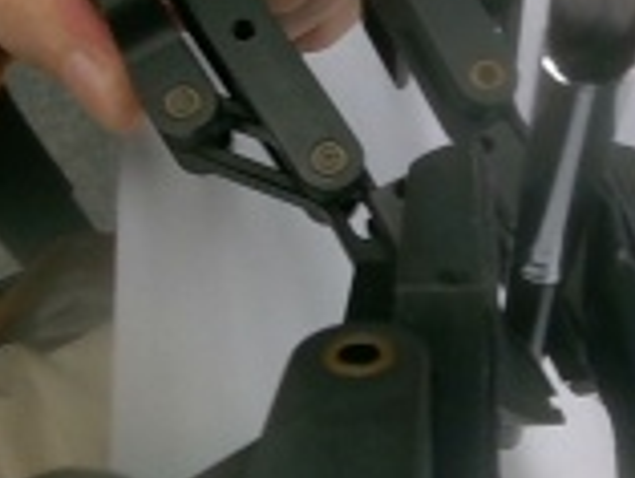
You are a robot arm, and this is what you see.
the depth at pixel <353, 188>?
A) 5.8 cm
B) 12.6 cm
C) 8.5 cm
B) 12.6 cm
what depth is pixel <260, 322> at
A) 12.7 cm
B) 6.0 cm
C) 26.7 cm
C) 26.7 cm
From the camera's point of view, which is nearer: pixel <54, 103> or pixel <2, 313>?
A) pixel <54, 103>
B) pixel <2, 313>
B) pixel <2, 313>
